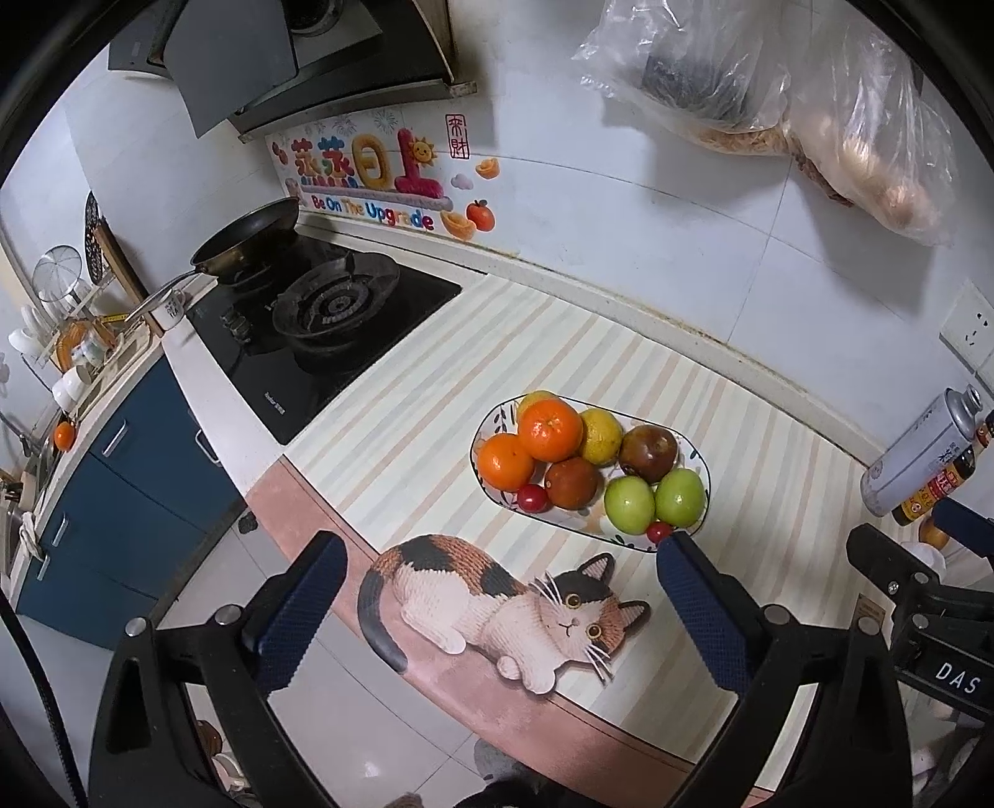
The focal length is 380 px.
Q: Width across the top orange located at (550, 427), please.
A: 6.4 cm
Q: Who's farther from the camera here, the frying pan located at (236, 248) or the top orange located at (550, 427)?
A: The frying pan
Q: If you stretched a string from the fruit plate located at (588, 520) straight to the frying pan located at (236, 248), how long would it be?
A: 84.7 cm
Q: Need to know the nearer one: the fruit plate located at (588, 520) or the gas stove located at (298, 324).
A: The fruit plate
